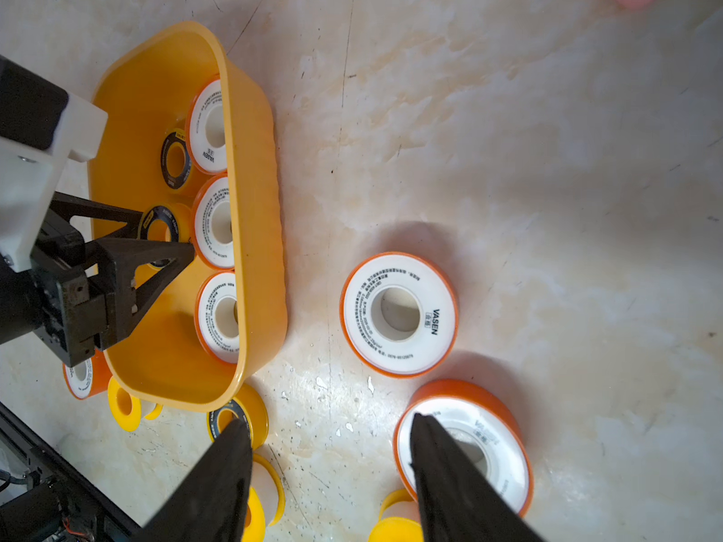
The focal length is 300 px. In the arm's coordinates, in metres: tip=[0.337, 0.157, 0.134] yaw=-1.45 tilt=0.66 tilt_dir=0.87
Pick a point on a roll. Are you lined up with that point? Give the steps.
Roll: at (397, 306)
Where the gripper would land if lowered straight down: (409, 353)
Offset right in the image ≈ -0.013 m
Offset up in the image ≈ 0.024 m
Image right, in the arm's axes = (cos(yaw), sin(yaw)) = (cos(-1.45), sin(-1.45)) = (0.121, -0.993)
Image up, in the arm's axes = (-sin(yaw), cos(yaw)) = (0.993, 0.121)
Move = offset right · image right + offset up · image up = -0.013 · (0.121, -0.993) + 0.024 · (0.993, 0.121) = (0.022, 0.016) m
New position = tip + move = (0.337, 0.157) + (0.022, 0.016) = (0.359, 0.173) m
Length of the move = √(0.022² + 0.016²) = 0.027 m
Lined up (within 0.02 m)? 0.027 ≥ 0.02, so no
